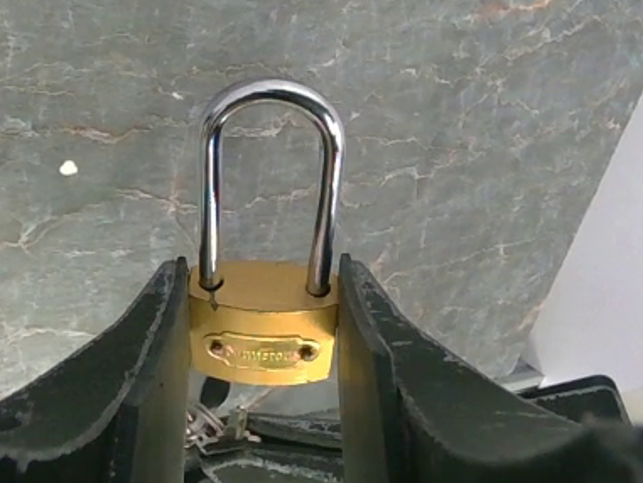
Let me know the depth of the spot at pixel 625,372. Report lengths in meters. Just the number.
0.656
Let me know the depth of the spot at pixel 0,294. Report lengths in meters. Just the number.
0.295
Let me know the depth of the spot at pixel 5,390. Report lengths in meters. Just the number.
0.318
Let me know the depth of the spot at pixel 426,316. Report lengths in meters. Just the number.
0.526
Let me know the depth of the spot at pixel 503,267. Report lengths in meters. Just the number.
0.569
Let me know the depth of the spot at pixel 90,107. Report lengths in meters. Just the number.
0.283
